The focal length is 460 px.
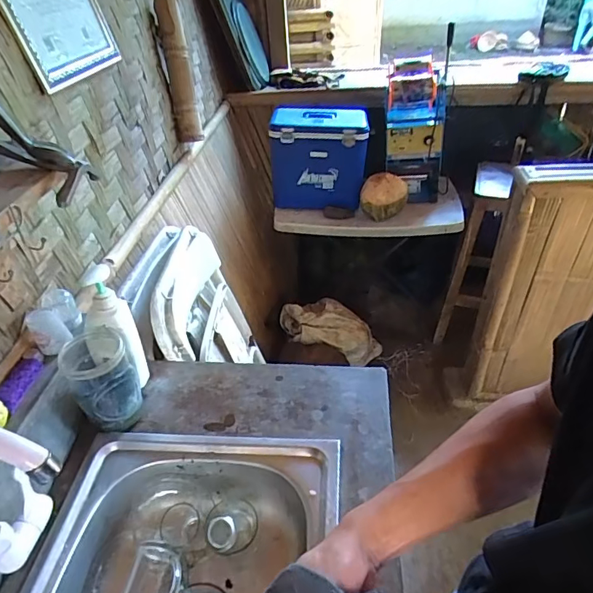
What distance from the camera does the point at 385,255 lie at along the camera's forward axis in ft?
6.80

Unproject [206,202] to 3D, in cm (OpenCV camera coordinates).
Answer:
(-30.0, -31.5, 154.7)

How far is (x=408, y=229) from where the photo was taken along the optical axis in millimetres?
1768

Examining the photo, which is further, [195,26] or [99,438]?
[195,26]

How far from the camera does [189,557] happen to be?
72.7 cm

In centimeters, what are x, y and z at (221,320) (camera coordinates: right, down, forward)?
(-18.4, 5.8, 114.1)

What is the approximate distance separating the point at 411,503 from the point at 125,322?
0.55 m

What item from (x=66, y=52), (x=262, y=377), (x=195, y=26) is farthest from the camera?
(x=195, y=26)

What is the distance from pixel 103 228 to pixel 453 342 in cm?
151.4

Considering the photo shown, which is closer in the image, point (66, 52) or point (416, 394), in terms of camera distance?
point (66, 52)

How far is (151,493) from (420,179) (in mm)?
1546

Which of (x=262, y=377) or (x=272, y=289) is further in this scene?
(x=272, y=289)

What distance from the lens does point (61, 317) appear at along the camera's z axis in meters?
0.79

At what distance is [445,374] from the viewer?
1.83m

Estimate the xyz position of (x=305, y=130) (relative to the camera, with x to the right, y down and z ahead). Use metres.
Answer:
(0.033, -0.615, 1.722)

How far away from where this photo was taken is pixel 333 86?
2.03m

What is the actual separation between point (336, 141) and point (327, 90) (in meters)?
0.41

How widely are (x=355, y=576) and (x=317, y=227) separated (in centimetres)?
152.6

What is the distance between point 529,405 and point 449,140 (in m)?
1.64

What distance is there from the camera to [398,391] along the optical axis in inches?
74.75

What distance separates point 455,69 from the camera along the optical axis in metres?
2.15

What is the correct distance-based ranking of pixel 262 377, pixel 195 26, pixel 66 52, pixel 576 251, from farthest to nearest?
pixel 195 26 > pixel 576 251 > pixel 66 52 > pixel 262 377

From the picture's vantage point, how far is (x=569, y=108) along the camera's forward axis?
2243mm
